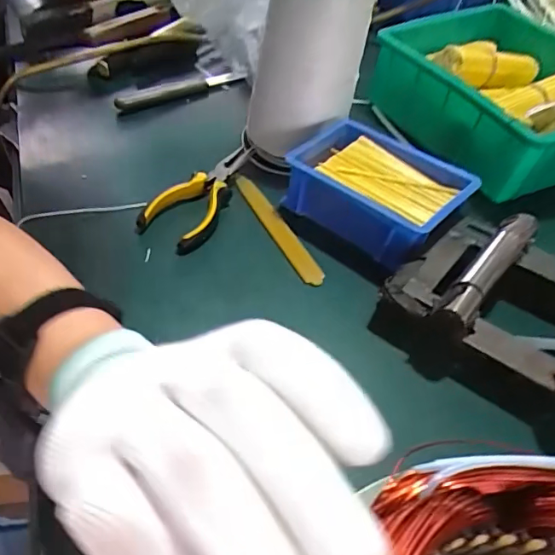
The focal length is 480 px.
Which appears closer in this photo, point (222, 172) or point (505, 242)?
point (505, 242)

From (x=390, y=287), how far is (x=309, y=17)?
23.8 centimetres

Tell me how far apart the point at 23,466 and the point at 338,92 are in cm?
46.5

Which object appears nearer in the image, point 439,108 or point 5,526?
point 5,526

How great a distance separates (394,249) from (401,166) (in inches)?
3.37

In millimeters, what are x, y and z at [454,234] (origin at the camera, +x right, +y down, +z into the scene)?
(141, -29, 467)

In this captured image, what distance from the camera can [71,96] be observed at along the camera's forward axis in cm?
62.3

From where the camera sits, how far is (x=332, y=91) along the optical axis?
547mm

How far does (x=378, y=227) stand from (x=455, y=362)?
0.133 meters

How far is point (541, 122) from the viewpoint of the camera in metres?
0.533

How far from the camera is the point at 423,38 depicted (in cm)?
64.4

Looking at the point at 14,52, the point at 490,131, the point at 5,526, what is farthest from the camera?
the point at 14,52

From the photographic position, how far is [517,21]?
0.658 meters

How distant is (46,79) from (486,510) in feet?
2.229

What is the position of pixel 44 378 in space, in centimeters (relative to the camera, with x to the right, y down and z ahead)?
(-12.0, 5.2, 22.5)

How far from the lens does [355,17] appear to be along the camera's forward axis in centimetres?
47.8

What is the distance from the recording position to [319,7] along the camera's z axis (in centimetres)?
45.5

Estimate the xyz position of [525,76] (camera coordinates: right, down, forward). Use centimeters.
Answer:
(25.7, -21.1, 65.1)

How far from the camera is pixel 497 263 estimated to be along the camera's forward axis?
0.422 metres

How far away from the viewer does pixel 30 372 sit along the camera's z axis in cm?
22.4

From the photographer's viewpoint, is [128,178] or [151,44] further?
[151,44]

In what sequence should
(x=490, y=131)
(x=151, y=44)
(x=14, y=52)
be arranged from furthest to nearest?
1. (x=14, y=52)
2. (x=151, y=44)
3. (x=490, y=131)

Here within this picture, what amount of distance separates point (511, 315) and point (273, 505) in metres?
0.396
